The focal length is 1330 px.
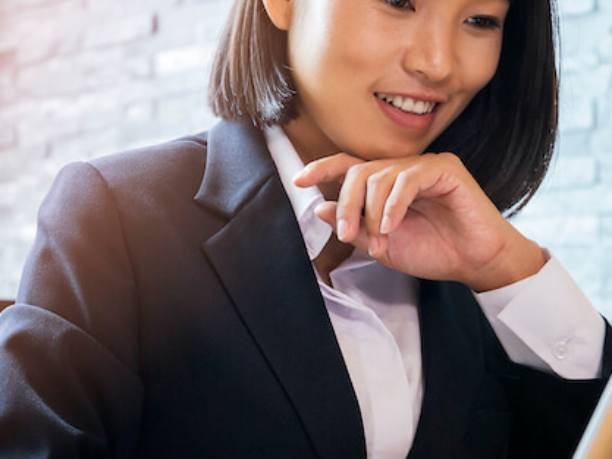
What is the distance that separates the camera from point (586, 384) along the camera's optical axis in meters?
1.28

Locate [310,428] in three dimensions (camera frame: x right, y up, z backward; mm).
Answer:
(4, -184, -1218)

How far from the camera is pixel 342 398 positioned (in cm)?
123

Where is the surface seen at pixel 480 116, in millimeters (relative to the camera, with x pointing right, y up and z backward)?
(210, 136, -1604)

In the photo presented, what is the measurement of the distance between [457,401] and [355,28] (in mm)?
401

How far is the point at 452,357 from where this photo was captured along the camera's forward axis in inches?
54.2

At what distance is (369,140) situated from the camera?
4.71ft

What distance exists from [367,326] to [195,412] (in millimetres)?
222

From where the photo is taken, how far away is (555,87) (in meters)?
1.59

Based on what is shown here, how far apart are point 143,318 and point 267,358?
122mm

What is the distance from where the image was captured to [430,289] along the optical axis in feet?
4.68

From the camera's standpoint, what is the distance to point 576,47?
321 centimetres

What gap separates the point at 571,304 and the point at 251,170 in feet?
1.14

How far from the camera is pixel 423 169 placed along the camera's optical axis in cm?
116

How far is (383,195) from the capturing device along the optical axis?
112cm

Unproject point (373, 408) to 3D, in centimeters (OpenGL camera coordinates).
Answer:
(7, -18, -133)

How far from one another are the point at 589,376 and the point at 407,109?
35 cm
